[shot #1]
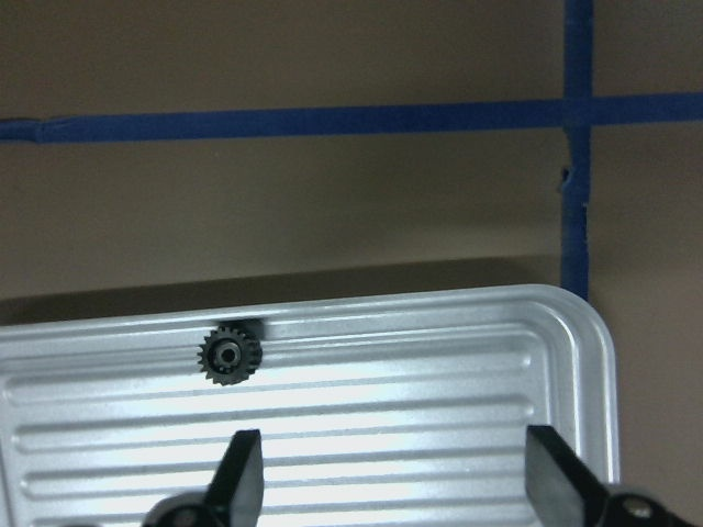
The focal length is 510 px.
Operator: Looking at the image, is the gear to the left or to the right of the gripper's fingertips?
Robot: Left.
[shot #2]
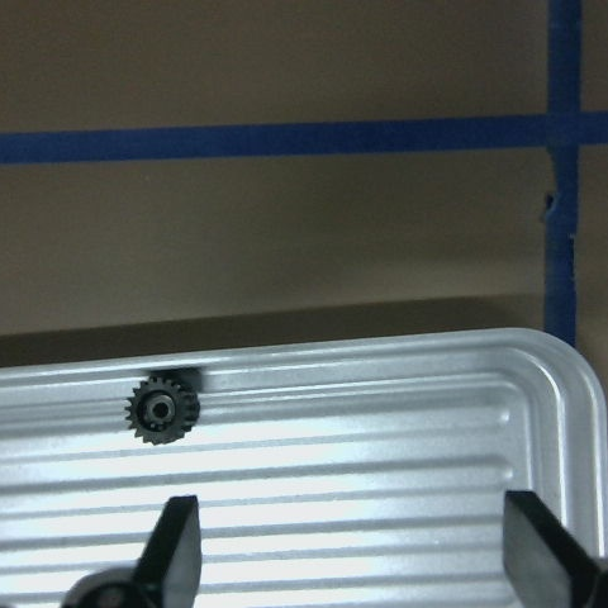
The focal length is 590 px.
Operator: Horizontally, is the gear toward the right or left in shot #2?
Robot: Left.
